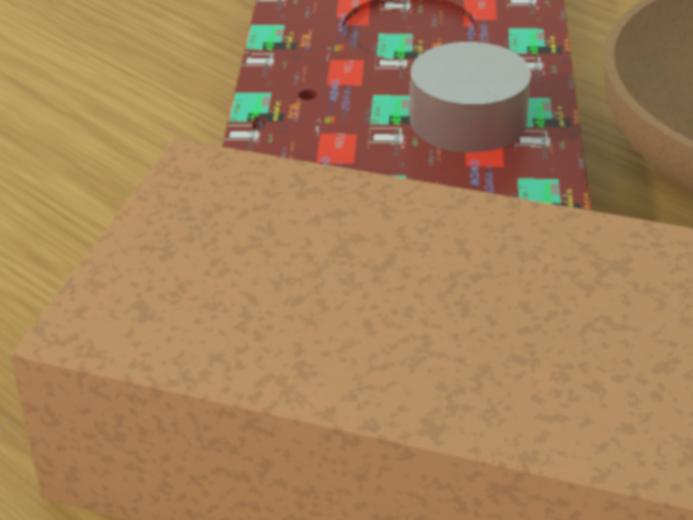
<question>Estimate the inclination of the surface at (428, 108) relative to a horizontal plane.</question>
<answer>90°</answer>
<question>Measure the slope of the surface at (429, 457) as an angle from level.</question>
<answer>89°</answer>
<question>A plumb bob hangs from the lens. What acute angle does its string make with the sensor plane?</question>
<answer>39°</answer>
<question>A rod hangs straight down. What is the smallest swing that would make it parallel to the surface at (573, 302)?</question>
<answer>90°</answer>
